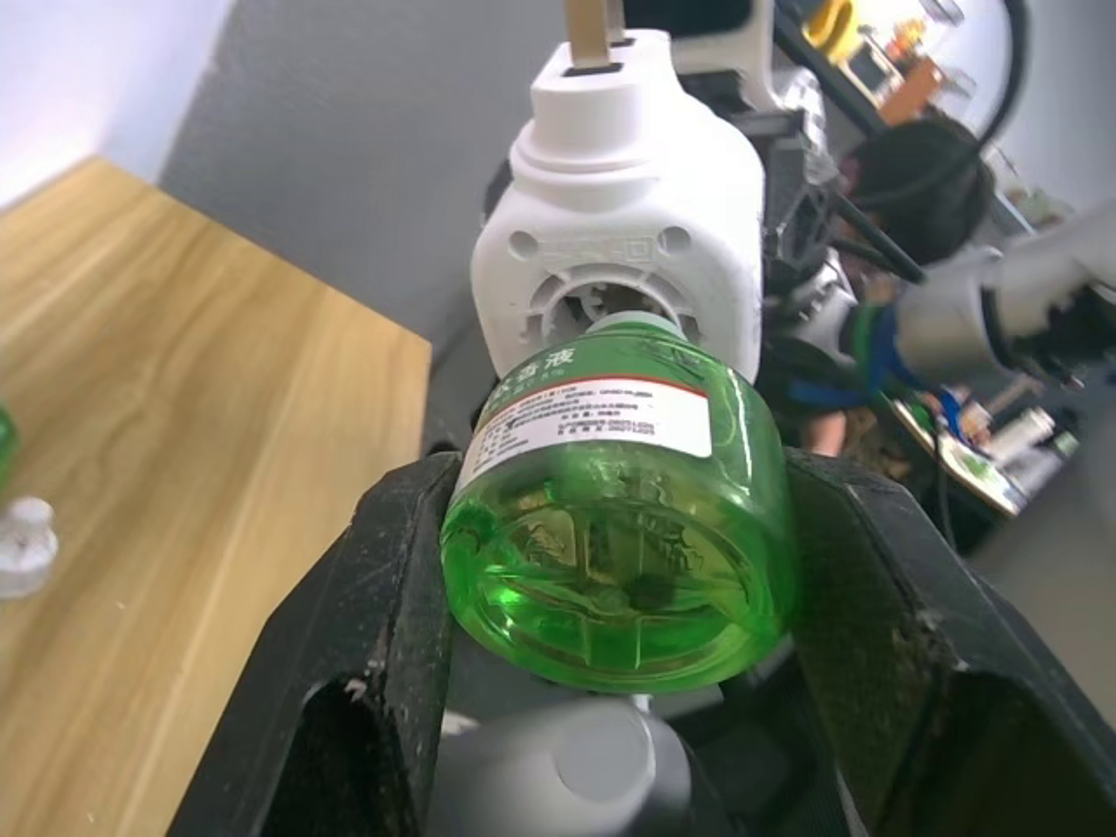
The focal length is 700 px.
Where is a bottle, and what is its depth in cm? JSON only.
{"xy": [618, 553], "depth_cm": 7.8}
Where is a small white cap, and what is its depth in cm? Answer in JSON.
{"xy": [28, 541], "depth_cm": 26.9}
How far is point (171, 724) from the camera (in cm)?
27.7
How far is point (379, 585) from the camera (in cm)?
6.5
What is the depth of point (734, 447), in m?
0.078
